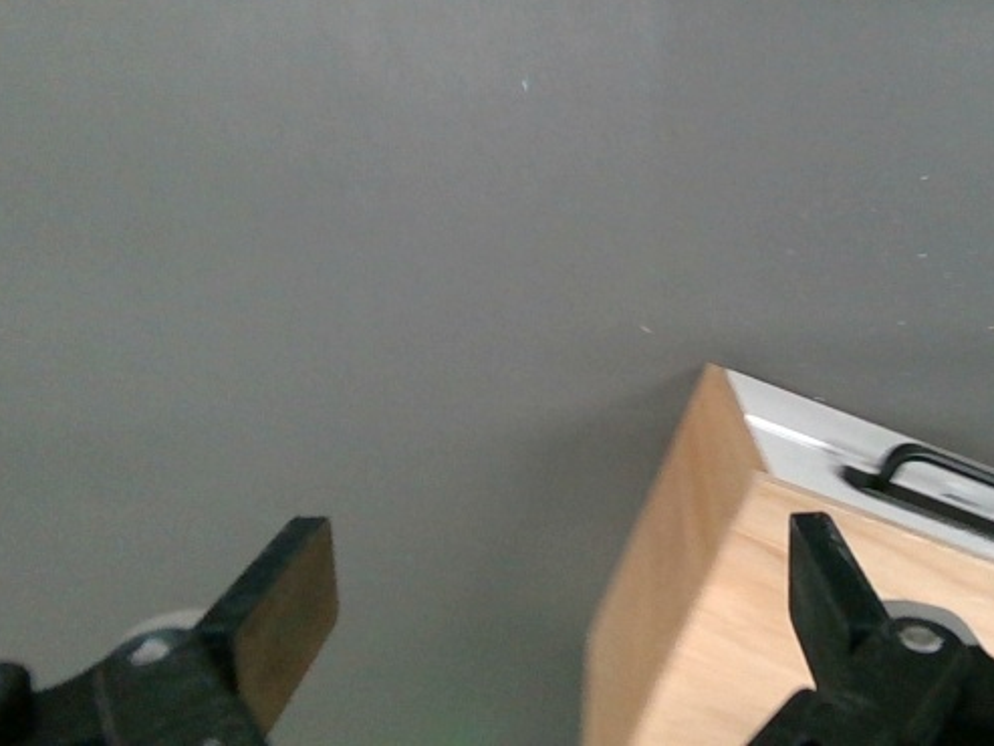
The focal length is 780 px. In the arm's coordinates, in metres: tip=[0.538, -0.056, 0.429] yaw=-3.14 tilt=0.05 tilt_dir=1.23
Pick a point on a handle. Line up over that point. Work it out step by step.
Handle: at (878, 482)
Going straight down, the gripper lands at: (609, 274)
Error right in the image: about 0.159 m
Error up in the image: about -0.102 m
Image right, in the arm's axes = (cos(yaw), sin(yaw)) = (cos(-3.14), sin(-3.14)) = (-1.000, -0.002)
Image up, in the arm's axes = (-sin(yaw), cos(yaw)) = (0.002, -1.000)
Move = error right * image right + error up * image up = 0.159 * (-1.000, -0.002) + (-0.102) * (0.002, -1.000) = (-0.159, 0.102) m
Target = tip + move = (0.538, -0.056) + (-0.159, 0.102) = (0.379, 0.046) m
Length of the move = sqrt((-0.159)^2 + 0.102^2) = 0.189 m
Lined up before the move (within 0.02 m)? 0.189 >= 0.02, so no
